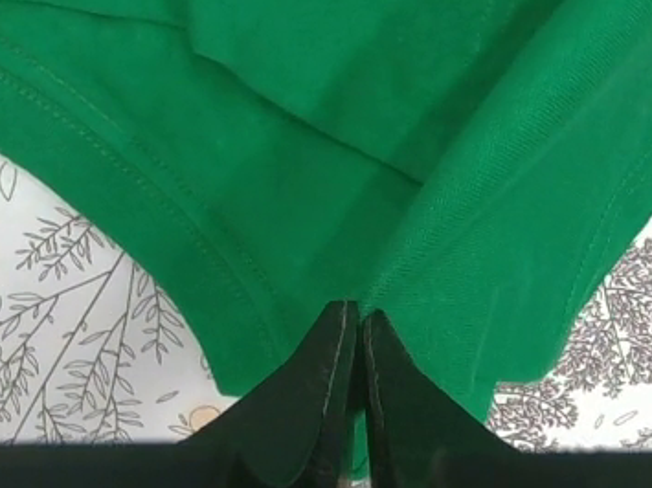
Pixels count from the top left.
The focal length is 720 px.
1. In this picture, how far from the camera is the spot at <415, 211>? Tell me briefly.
6.7 inches or so.
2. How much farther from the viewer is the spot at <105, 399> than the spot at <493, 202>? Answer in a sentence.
It's 1.9 inches farther away.
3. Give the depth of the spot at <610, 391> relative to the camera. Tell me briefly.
Estimated at 9.5 inches.
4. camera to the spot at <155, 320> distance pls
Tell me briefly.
Close to 8.6 inches.
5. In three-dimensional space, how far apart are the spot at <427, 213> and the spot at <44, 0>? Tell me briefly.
Looks like 4.4 inches.
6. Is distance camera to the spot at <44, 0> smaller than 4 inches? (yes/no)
No
